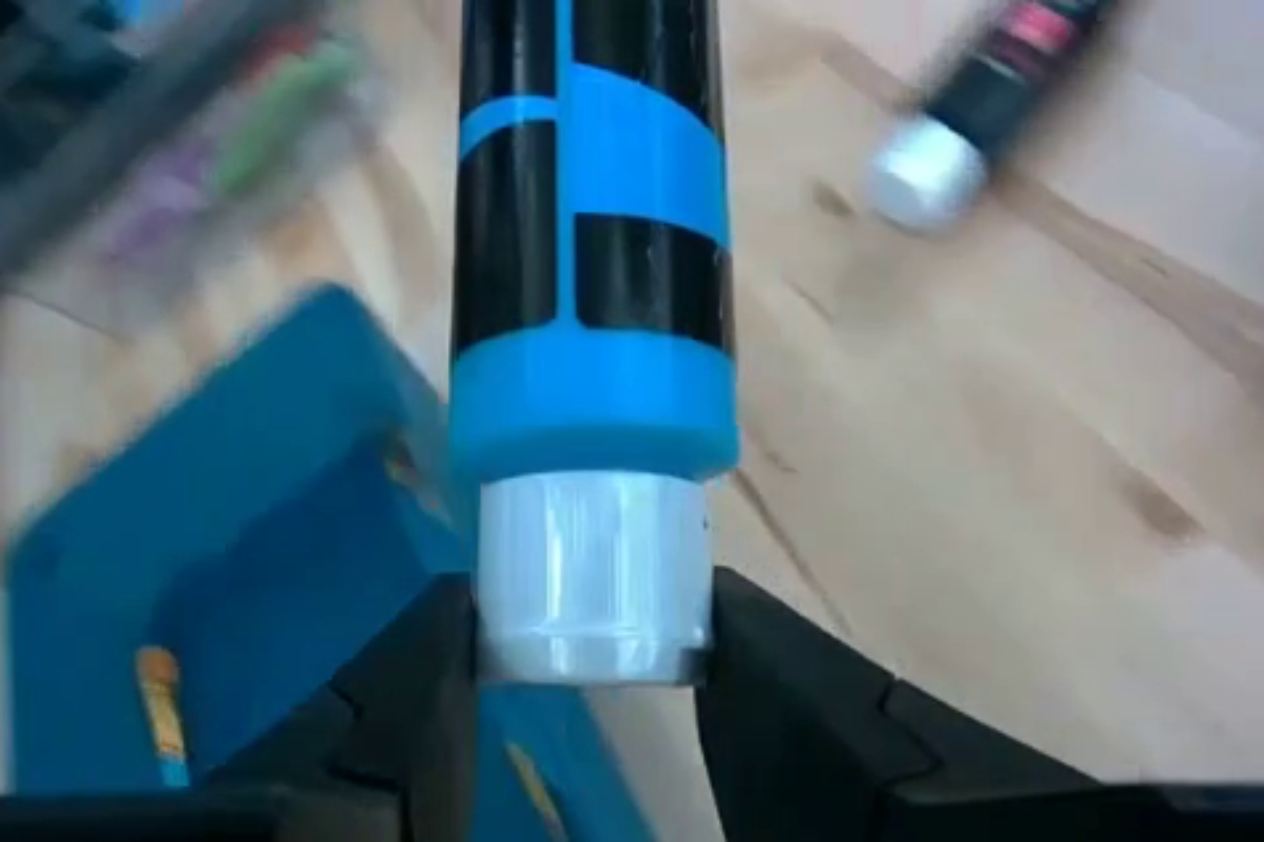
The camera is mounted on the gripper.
Before I pick it up, is the white cap at pixel (596, 535) wider than 1.4 centimeters? (yes/no) -> Yes.
closer one? the dark bottle at pixel (933, 163) / the white cap at pixel (596, 535) -> white cap
What's the distance to the blue bottle at pixel (596, 436) from the camera position? Use cm. Just the number. -> 8.6
